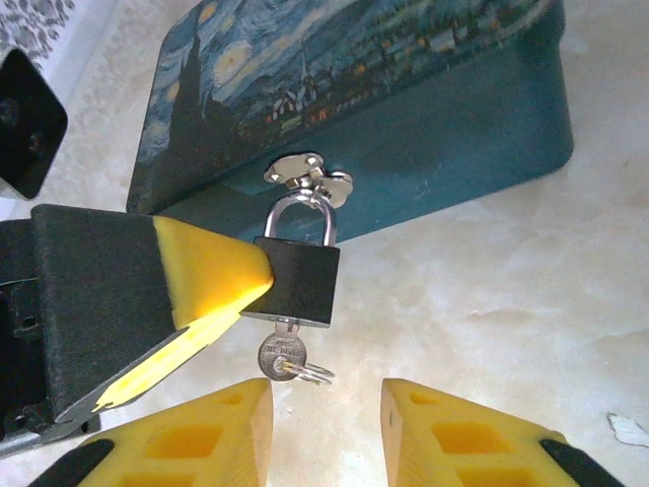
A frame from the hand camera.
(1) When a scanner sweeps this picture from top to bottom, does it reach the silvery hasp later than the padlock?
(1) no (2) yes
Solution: (1) no
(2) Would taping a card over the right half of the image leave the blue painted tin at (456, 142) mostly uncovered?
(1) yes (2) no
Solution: (2) no
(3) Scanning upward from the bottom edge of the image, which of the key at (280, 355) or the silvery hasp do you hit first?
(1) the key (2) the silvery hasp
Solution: (1) the key
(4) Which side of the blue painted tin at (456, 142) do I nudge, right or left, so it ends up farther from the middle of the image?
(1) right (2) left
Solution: (2) left
